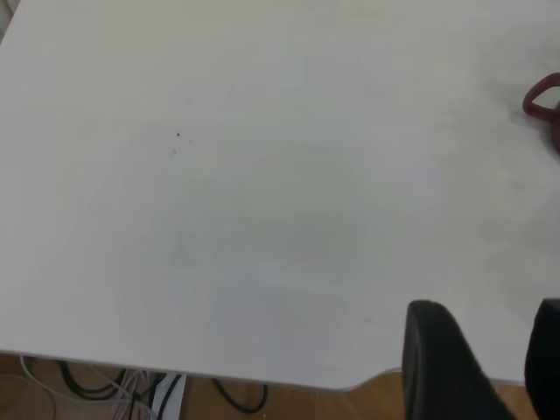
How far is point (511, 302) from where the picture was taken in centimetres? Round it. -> 49 centimetres.
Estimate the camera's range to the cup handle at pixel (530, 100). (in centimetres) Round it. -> 55 centimetres.
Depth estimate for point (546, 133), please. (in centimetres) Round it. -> 57 centimetres.
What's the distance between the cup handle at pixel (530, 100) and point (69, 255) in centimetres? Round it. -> 48 centimetres.
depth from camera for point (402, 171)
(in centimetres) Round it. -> 55 centimetres.
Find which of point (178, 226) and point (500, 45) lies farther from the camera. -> Point (500, 45).
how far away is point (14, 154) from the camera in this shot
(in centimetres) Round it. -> 54 centimetres.
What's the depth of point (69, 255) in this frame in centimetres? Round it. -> 50 centimetres.
